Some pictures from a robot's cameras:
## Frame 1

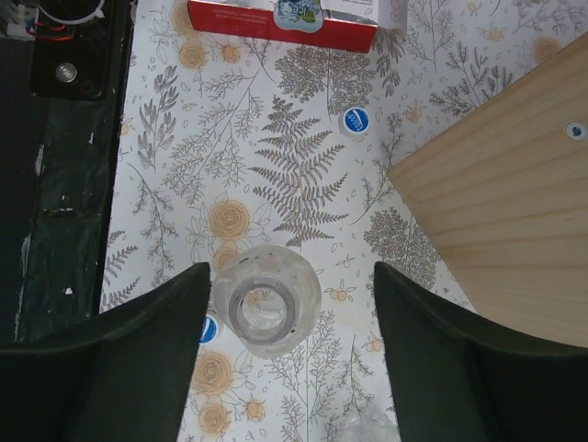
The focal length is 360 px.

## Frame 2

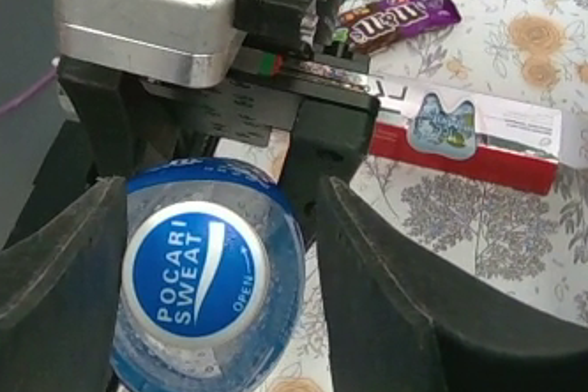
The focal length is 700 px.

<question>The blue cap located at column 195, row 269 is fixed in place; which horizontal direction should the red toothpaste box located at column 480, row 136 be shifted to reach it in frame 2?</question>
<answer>Left.</answer>
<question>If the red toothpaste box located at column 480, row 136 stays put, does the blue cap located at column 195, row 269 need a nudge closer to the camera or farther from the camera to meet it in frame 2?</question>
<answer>Farther.</answer>
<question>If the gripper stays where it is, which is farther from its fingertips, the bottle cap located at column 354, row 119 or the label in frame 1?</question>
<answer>The label.</answer>
